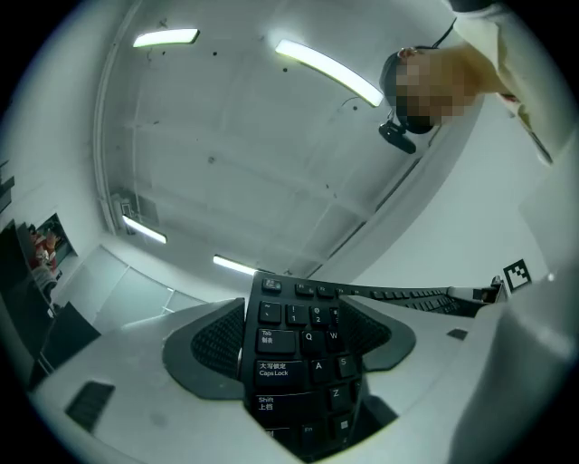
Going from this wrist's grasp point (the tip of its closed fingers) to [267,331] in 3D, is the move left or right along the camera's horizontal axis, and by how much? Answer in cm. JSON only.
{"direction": "left", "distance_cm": 2.4}

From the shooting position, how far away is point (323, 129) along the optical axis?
1.655 meters

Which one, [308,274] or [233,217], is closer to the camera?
[233,217]

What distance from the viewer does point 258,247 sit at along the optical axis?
9.931 feet

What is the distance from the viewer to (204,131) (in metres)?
1.569

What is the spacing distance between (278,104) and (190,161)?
1.710m

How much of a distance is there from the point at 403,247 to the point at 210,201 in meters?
3.269

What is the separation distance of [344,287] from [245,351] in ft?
0.308

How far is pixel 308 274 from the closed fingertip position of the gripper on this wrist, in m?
3.935

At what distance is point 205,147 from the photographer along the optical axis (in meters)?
1.681

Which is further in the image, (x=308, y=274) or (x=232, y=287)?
(x=308, y=274)

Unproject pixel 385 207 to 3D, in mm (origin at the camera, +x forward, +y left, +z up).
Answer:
(2084, -1632, 408)

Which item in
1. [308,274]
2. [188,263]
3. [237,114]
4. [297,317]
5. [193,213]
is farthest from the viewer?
[308,274]

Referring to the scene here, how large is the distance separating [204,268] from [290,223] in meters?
2.146

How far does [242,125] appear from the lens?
5.294 feet

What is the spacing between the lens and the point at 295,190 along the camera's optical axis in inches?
89.99

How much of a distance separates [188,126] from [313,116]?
1.907 meters

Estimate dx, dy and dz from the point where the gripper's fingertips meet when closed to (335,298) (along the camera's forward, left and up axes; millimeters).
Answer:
(-3, -29, -5)

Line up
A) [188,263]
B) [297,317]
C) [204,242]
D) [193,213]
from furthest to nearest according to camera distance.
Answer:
[204,242]
[188,263]
[193,213]
[297,317]

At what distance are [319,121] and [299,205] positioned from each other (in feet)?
4.575

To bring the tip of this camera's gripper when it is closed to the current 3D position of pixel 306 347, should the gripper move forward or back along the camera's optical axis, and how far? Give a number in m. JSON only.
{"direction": "back", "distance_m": 0.038}

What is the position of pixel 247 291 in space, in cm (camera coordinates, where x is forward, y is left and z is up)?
(278.0, 98.3, -134.4)

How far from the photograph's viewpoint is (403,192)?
6.006 feet

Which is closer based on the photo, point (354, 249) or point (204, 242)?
point (354, 249)

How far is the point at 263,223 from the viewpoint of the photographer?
9.019 ft

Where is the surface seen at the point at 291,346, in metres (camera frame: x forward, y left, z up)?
(0.071, 0.000, -0.074)

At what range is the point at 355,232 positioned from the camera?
2698 mm
